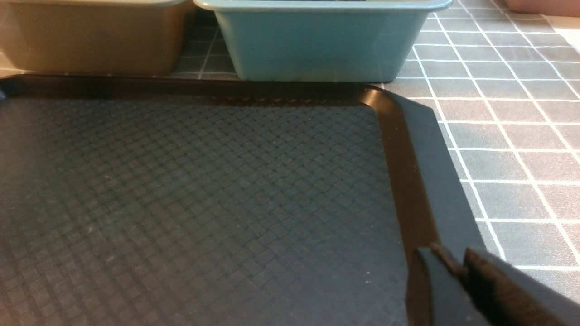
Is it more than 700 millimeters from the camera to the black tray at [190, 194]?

no

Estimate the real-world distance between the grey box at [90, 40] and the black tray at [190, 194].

188 millimeters

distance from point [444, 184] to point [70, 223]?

254 millimeters

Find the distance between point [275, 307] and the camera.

235 millimeters

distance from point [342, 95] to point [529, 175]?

170 millimeters

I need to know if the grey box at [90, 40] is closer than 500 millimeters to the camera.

yes

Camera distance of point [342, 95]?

392 millimeters

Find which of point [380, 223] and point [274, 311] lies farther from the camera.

point [380, 223]

